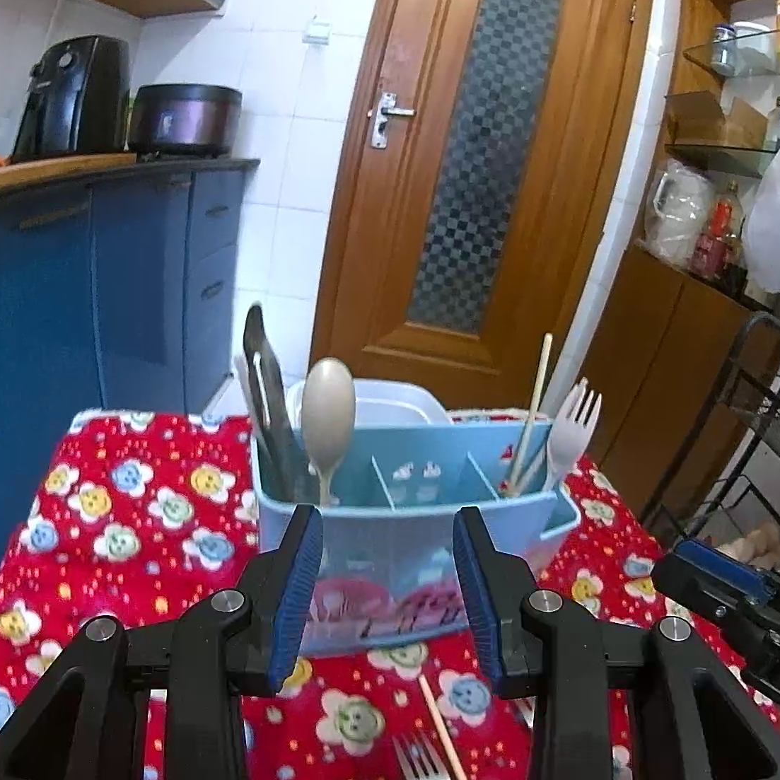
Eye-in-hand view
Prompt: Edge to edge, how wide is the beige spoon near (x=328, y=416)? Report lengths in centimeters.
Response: That'd be about 2.6 cm.

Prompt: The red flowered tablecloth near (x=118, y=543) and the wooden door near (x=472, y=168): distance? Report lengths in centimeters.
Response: Roughly 130.2 cm in a straight line.

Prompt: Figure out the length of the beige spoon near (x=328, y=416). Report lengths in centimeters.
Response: It's about 6.3 cm long.

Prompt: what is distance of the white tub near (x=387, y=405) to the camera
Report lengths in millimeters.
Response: Around 387 mm.

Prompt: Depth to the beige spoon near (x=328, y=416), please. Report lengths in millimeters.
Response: About 212 mm from the camera.

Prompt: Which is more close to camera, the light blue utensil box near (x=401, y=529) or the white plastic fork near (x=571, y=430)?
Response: The light blue utensil box sits closer.

